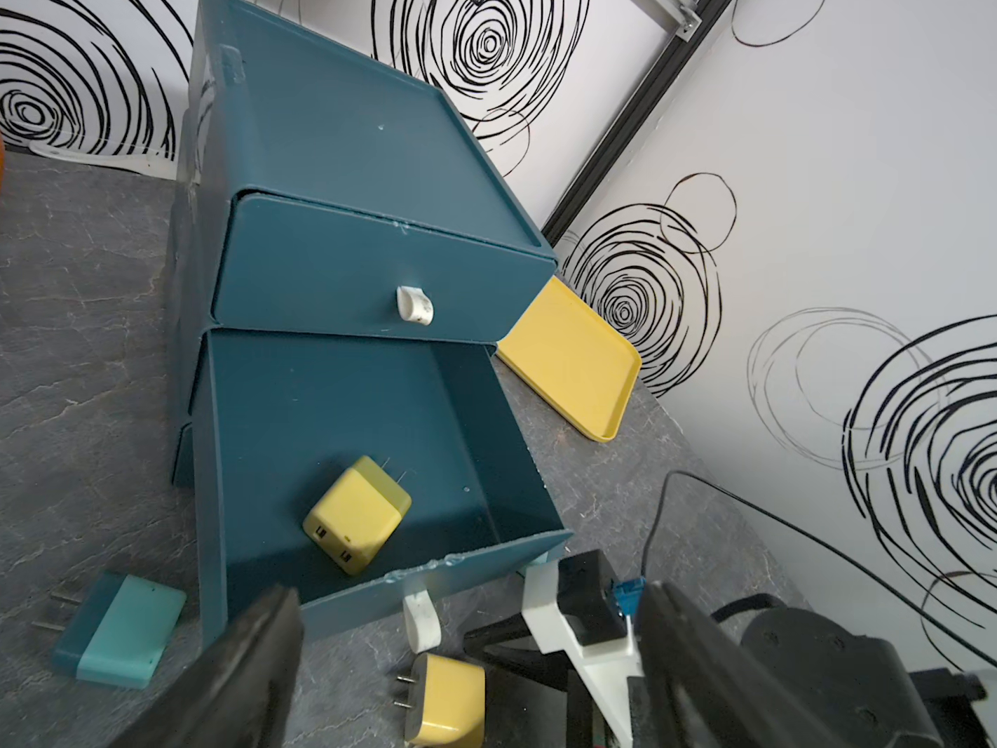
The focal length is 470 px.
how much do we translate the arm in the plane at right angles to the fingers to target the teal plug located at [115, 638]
The offset is 6.8 in left and 5.5 in down.
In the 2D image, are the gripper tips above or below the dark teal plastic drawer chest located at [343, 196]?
The gripper tips appear below the dark teal plastic drawer chest located at [343, 196] in the 2D image.
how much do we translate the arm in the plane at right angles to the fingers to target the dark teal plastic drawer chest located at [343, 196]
The offset is 2.2 in left and 1.7 in up.
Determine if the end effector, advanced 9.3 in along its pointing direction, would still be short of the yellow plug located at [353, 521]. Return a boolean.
False
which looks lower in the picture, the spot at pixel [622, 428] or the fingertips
In the picture, the fingertips appear lower than the spot at pixel [622, 428].
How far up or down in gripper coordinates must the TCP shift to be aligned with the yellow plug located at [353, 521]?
The gripper's vertical error to the yellow plug located at [353, 521], expressed in its own frame, is 4.2 in down.
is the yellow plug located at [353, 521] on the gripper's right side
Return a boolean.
False
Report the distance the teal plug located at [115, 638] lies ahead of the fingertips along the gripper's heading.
3.2 in ahead.
